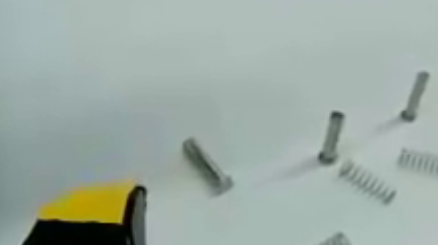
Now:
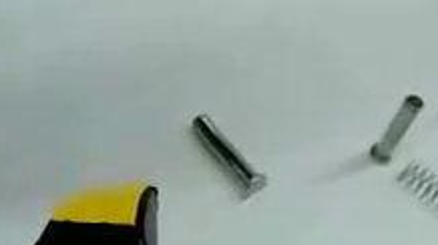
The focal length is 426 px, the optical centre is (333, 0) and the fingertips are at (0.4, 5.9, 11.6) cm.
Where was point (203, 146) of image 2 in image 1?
[190, 162]
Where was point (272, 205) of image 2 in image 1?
[239, 200]
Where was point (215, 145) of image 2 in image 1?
[199, 160]
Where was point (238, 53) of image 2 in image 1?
[219, 93]
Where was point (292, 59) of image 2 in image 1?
[261, 93]
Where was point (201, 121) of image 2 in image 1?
[189, 143]
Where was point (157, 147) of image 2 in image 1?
[154, 164]
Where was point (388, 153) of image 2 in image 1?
[332, 156]
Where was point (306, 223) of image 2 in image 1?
[265, 209]
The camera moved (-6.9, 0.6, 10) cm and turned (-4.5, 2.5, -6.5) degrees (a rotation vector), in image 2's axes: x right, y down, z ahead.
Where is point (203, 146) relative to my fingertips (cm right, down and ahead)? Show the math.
Match in image 1: (190, 162)
Lens distortion: too large to triangulate
Depth by eye ~ 24.3 cm
Right of the camera ~ -8.0 cm
Down from the camera ~ 9.0 cm
From the fingertips = (right, down, depth) - fingertips = (-8.0, 9.0, 24.3) - (0.4, 5.9, 11.6) = (-8.4, 3.1, 12.7) cm
Would closing now pinch that exact spot? no
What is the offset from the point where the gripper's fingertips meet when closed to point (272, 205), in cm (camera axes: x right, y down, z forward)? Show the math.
Match in image 1: (239, 200)
Lens distortion: too large to triangulate
Depth by eye ~ 22.4 cm
Right of the camera ~ -3.5 cm
Down from the camera ~ 11.9 cm
From the fingertips = (right, down, depth) - fingertips = (-3.5, 11.9, 22.4) - (0.4, 5.9, 11.6) = (-3.9, 6.0, 10.8) cm
Would closing now pinch that exact spot? no
